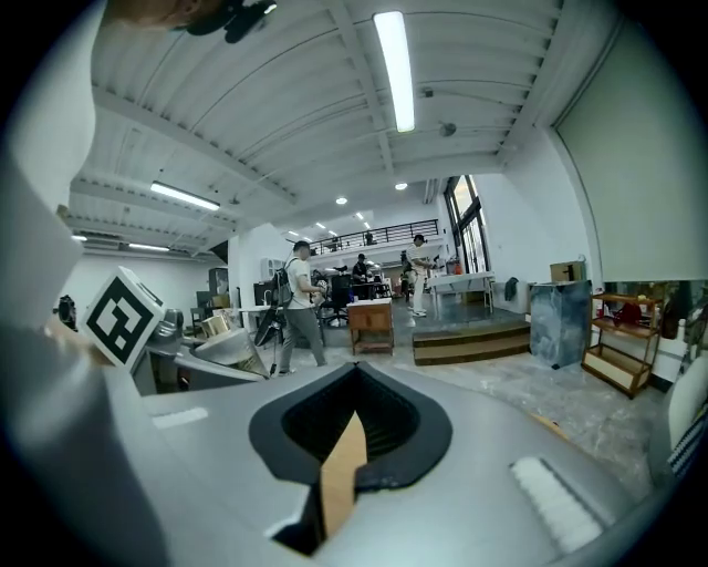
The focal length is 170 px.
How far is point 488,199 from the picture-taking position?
7.994 feet

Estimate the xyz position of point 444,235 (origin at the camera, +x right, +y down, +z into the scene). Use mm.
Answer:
(2825, -1501, 4926)

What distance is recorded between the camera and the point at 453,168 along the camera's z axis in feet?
6.605

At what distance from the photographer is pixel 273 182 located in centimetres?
228.5

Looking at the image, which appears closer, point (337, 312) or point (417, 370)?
point (417, 370)

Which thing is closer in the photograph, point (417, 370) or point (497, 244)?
point (417, 370)

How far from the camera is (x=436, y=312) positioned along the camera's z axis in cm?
299.5

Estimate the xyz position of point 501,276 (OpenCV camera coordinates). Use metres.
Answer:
(2.602, -0.102, 2.445)

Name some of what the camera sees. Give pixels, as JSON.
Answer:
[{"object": "held container", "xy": [235, 344]}]

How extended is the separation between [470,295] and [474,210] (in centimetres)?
219.0

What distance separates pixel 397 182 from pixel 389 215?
289.5 cm

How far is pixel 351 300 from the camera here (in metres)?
2.381

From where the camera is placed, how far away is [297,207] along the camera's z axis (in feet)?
9.490

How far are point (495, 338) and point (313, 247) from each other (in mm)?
5275

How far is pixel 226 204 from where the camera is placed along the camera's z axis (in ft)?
8.111

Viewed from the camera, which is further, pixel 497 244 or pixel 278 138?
pixel 497 244

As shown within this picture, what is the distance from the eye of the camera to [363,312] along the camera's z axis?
7.184 feet

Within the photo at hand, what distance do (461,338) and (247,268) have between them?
4.094 m
